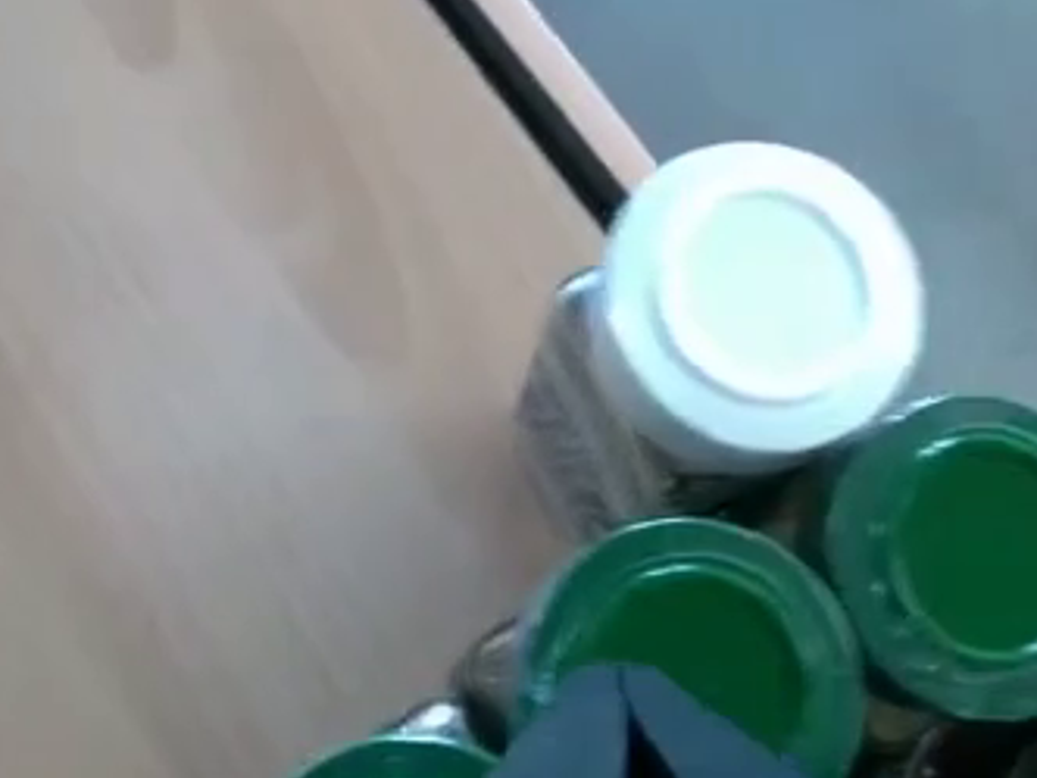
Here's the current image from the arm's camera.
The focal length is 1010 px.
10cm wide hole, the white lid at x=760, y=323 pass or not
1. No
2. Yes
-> 2
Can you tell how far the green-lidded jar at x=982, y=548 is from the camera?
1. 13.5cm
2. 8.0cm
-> 1
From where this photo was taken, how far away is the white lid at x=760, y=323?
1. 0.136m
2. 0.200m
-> 1
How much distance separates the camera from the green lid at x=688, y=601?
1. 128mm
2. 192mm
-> 1
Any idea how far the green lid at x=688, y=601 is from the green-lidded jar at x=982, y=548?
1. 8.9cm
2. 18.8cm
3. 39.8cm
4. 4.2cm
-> 4
